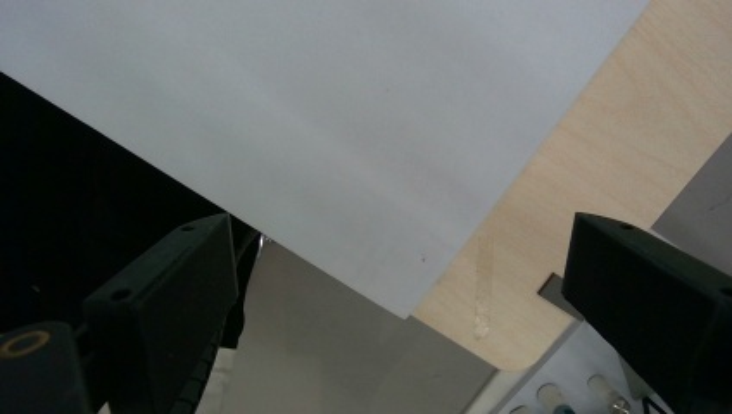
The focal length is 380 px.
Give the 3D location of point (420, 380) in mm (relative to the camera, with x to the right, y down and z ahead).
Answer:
(179, 567, 1220)

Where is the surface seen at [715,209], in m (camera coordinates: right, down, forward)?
(1.039, 0.009, 1.106)

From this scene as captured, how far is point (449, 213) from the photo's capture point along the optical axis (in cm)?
28.8

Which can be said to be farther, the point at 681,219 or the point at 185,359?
the point at 681,219

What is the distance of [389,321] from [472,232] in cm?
94.9

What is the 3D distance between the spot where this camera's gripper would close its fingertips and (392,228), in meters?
0.178

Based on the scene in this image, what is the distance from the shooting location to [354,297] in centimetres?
115.7

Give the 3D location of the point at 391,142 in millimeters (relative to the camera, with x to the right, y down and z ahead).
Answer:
(19, -47, 276)

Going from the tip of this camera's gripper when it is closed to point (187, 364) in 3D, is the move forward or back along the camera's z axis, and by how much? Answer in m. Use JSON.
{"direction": "back", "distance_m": 0.037}

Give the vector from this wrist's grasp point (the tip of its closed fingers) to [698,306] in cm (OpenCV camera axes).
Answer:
(4.8, 1.0, -4.9)

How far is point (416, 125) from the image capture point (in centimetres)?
27.3

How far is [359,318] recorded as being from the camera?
117.0 centimetres

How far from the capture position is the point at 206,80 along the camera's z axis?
10.38 inches

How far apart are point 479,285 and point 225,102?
25.2 centimetres

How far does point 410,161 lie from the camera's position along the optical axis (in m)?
0.279

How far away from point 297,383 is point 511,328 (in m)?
1.043

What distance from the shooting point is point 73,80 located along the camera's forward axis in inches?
10.28

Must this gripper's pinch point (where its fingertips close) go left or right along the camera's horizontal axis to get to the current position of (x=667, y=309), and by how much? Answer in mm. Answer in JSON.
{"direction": "right", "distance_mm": 48}

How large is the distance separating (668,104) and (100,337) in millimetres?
383

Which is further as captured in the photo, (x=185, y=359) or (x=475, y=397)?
(x=475, y=397)

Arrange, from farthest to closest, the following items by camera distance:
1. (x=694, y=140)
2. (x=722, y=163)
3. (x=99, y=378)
1. (x=722, y=163)
2. (x=694, y=140)
3. (x=99, y=378)

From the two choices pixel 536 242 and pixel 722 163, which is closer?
pixel 536 242

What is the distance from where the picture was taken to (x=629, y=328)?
80 mm

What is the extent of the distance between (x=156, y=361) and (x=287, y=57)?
238 mm

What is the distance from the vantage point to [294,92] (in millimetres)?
267

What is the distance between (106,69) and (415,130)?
222 mm

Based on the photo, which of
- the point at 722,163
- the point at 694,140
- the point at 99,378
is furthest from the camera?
the point at 722,163
